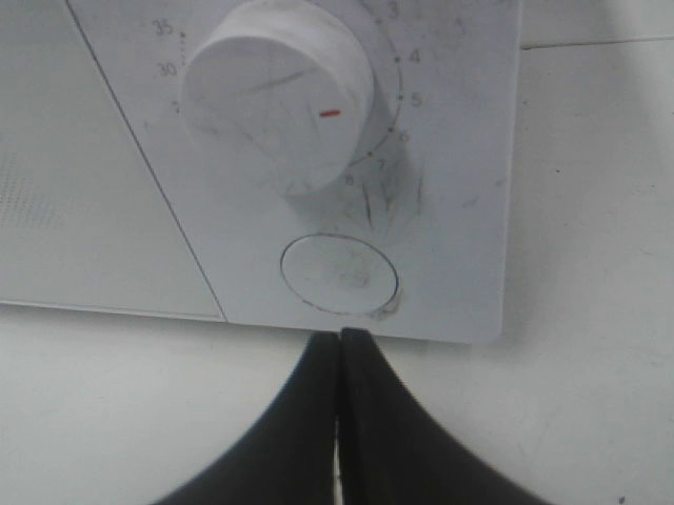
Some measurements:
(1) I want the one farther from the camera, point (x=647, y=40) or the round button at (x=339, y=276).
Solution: Point (x=647, y=40).
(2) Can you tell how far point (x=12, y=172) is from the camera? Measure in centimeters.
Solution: About 16.3 centimeters.
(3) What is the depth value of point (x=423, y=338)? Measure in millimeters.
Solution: About 173 millimeters.
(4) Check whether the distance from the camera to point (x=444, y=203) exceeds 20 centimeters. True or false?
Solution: False.
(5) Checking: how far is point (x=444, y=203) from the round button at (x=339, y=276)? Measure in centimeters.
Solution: About 4.3 centimeters.
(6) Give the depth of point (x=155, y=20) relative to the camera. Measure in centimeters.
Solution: About 11.5 centimeters.
